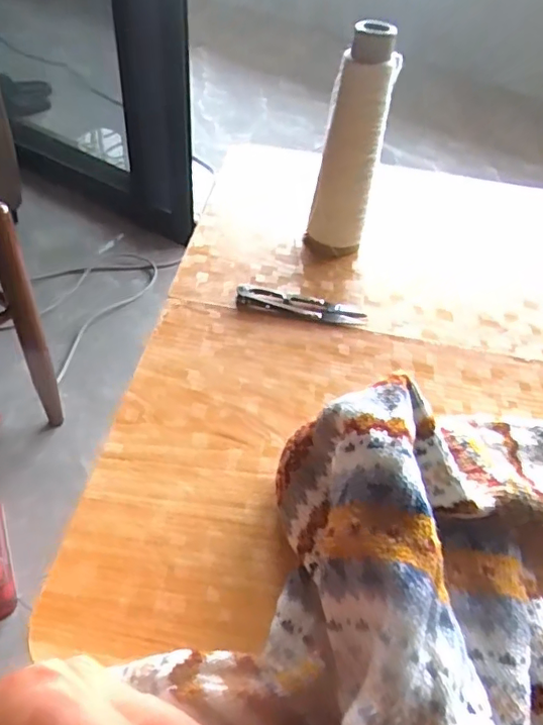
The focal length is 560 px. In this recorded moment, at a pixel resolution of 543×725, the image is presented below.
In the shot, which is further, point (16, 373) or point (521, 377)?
point (16, 373)

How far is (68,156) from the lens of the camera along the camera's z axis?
141.1cm

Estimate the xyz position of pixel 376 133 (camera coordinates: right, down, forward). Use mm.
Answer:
(81, -176, 432)

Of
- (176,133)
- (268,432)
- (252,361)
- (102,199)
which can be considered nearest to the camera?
(268,432)

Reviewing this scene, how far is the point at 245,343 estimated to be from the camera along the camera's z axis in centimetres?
42.4

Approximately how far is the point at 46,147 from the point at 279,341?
4.072ft

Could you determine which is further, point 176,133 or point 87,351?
point 176,133

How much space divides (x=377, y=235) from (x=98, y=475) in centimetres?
43.6

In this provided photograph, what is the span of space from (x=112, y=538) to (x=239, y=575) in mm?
73

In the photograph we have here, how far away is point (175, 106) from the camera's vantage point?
1.255m

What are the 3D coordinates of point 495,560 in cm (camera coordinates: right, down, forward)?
(11.6, 10.3, 29.1)

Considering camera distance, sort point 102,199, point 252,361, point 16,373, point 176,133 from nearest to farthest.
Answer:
point 252,361, point 16,373, point 176,133, point 102,199

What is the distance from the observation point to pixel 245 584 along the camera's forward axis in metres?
0.302

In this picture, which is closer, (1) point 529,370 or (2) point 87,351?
(1) point 529,370

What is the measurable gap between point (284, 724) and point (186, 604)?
0.084 m

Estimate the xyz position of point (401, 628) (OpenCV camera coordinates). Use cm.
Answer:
(4.7, 9.7, 20.6)

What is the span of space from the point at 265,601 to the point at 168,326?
21.6cm

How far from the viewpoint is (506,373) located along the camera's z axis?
42.0cm

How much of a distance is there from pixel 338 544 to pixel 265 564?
0.273 ft

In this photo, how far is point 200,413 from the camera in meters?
0.378

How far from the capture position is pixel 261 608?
0.292 meters

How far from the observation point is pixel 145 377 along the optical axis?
0.395m

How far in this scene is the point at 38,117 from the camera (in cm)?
176.5
